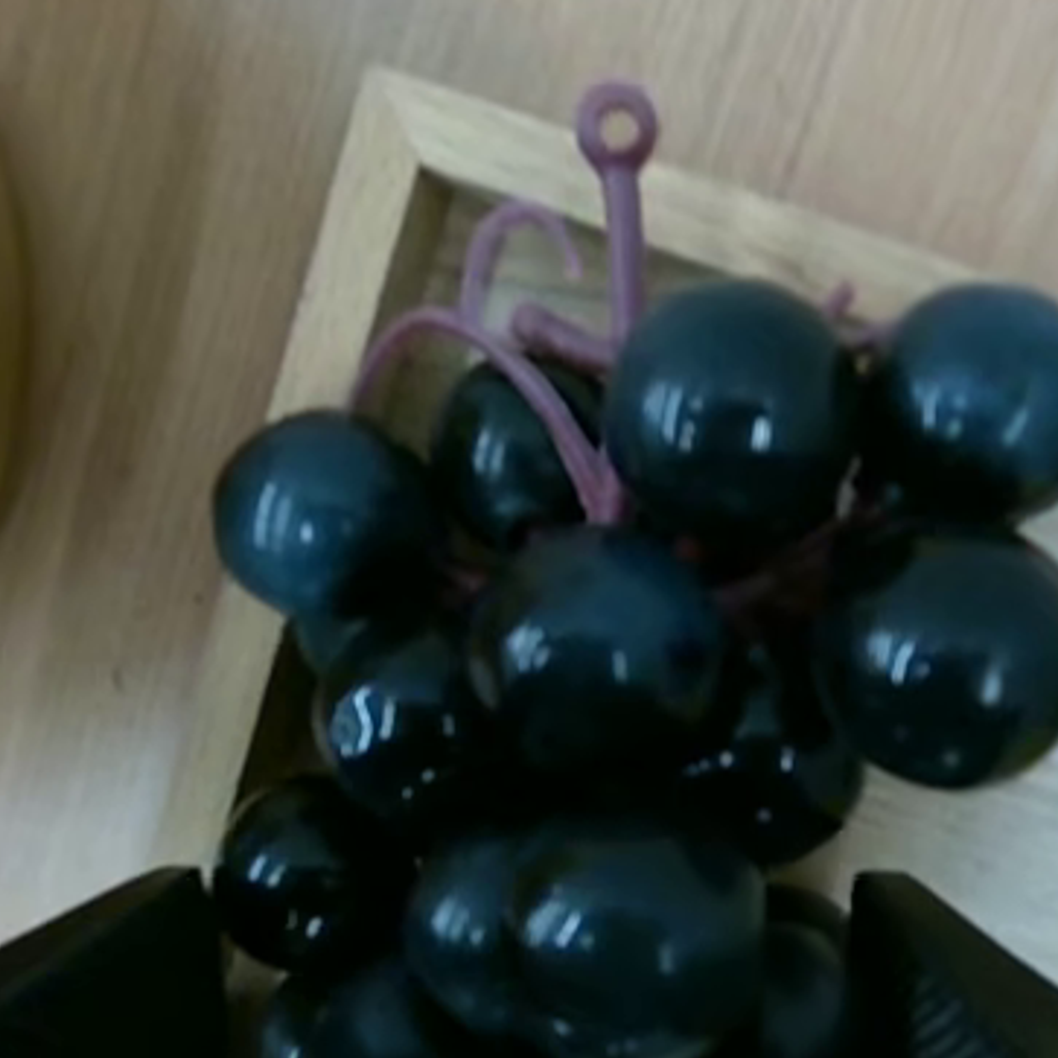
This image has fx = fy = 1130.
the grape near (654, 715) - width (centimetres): 1.8
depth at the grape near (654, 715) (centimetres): 8.6
